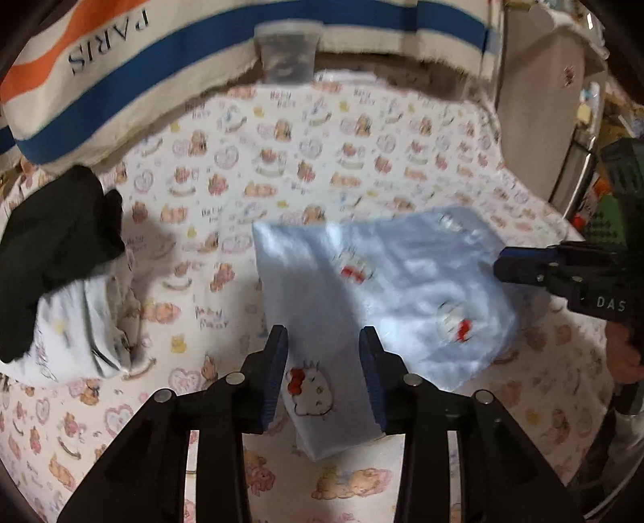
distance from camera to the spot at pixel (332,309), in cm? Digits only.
14.6
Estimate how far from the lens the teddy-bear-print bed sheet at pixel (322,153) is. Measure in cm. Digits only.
34.5
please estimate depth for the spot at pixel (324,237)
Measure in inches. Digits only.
7.1
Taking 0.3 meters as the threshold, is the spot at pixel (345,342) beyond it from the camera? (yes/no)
no
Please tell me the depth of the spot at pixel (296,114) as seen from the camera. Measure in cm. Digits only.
31.5
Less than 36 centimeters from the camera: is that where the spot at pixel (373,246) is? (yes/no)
yes
